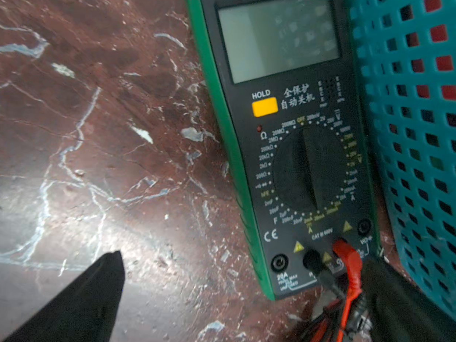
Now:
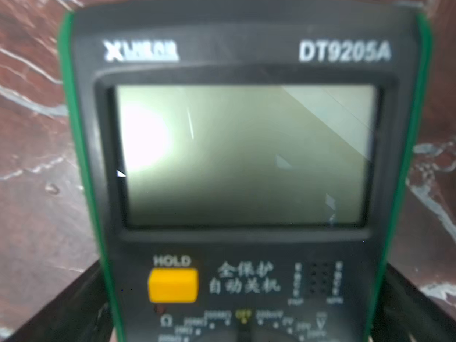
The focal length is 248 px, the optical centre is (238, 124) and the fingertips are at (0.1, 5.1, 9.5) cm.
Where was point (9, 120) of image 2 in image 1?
out of view
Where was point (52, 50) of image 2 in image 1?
[2, 7]
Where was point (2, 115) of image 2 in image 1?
out of view
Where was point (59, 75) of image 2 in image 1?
[9, 23]
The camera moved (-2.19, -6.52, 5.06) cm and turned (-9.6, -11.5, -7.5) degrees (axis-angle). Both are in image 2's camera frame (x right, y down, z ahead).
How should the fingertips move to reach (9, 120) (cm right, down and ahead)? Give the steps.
Same point in image 1: out of view, so can't triangulate
Estimated depth ≈ 8.4 cm
Right of the camera = (x - centre x) * depth / focal length = (9 - 238) * 8.4 / 248 = -7.8 cm
Down from the camera = (y - centre y) * depth / focal length = (120 - 124) * 8.4 / 248 = -0.1 cm
From the fingertips = (right, down, depth) - fingertips = (-7.8, -0.1, 8.4) - (0.1, 5.1, 9.5) = (-7.9, -5.2, -1.1) cm
Would the fingertips close on that exact spot? no
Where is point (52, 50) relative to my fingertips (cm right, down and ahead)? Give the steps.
Same point in image 1: (2, 7)
Lens distortion: small, but non-square pixels can throw off triangulation
Estimated depth ≈ 7.8 cm
Right of the camera = (x - centre x) * depth / focal length = (52 - 238) * 7.8 / 248 = -5.8 cm
Down from the camera = (y - centre y) * depth / focal length = (50 - 124) * 7.8 / 248 = -2.3 cm
From the fingertips = (right, down, depth) - fingertips = (-5.8, -2.3, 7.8) - (0.1, 5.1, 9.5) = (-5.9, -7.4, -1.7) cm
Would the fingertips close on that exact spot? no
